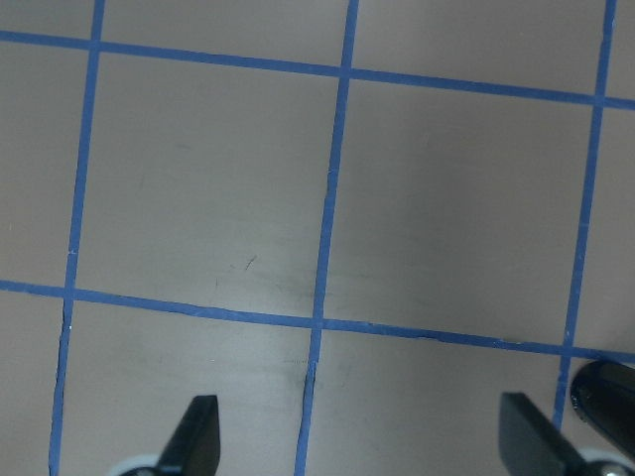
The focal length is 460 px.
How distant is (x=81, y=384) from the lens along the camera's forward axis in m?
0.448

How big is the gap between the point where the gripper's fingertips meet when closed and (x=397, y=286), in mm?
287

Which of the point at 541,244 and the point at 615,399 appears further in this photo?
the point at 541,244

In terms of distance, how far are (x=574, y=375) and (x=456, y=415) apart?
12.1 centimetres

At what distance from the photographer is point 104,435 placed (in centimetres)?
44.9

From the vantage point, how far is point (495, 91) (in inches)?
17.06

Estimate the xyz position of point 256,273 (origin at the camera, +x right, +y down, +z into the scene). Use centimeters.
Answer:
(-6.3, 3.5, 44.2)

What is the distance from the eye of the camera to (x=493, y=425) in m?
0.445

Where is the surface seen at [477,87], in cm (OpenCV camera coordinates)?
(14.7, -14.1, 43.3)

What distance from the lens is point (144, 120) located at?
1.438ft

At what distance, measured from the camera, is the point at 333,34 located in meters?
0.433

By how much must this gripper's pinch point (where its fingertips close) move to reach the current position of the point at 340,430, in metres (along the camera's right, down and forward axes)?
(0.007, 0.130, 0.286)

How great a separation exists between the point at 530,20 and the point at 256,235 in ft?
1.079

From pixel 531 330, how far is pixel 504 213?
11.6 cm

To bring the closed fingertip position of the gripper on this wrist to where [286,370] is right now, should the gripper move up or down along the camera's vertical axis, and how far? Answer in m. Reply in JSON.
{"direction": "down", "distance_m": 0.071}

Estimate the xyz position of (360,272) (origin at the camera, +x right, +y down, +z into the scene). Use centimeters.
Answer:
(3.7, 3.4, 44.1)

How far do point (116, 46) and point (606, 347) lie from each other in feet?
1.812

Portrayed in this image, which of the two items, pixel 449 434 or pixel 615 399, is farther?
pixel 449 434

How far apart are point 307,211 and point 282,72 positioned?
13.4 centimetres

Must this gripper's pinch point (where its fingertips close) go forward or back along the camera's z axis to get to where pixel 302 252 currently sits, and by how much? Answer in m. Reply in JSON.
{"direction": "forward", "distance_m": 0.280}

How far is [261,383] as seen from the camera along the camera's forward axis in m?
0.445

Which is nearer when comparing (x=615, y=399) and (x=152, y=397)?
(x=615, y=399)

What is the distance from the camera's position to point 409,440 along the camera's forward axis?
0.446 m

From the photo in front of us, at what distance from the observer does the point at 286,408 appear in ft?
1.463

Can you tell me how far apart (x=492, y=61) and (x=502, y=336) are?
0.859ft
